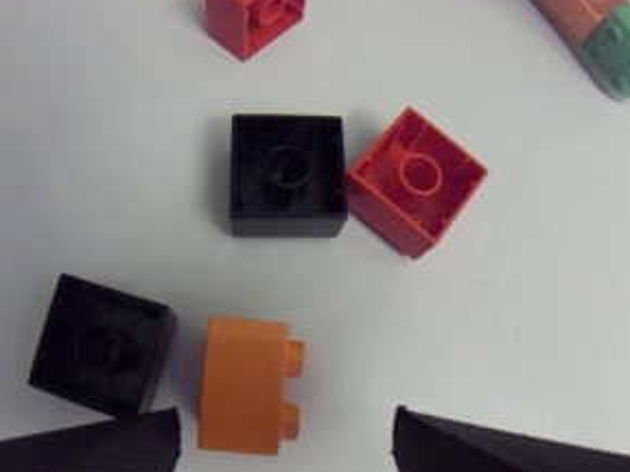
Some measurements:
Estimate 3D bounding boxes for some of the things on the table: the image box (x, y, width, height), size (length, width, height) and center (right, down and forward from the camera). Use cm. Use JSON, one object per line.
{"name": "black toy brick", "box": [230, 116, 118, 122], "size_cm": [3.5, 3.1, 2.3], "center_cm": [-0.8, -1.5, 14.6]}
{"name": "red toy brick", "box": [348, 109, 138, 149], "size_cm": [3.9, 3.3, 2.3], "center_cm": [2.9, -1.5, 15.0]}

